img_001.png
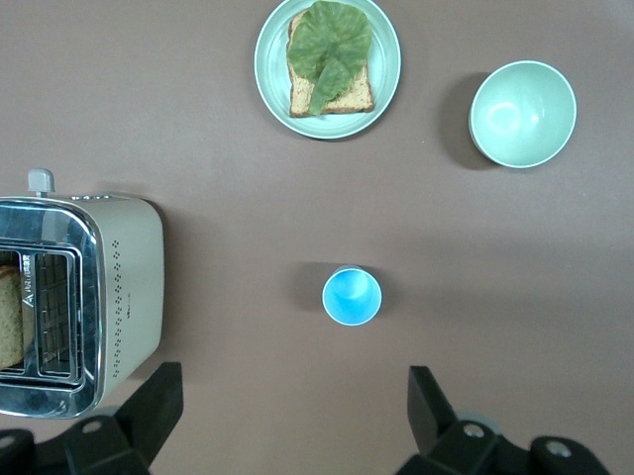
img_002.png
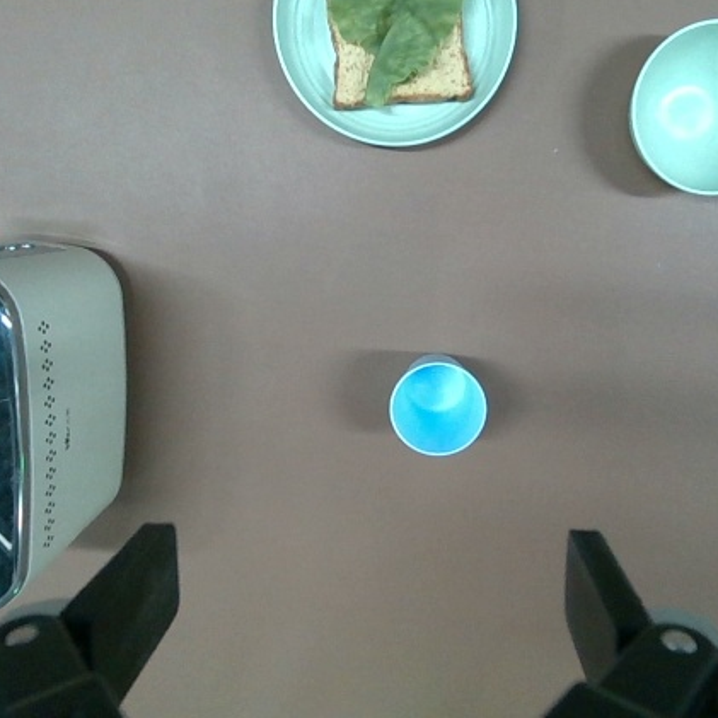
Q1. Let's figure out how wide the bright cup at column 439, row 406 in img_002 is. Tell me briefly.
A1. Just about 8.4cm.

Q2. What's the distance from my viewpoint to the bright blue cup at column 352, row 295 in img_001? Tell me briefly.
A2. 58.1cm, roughly.

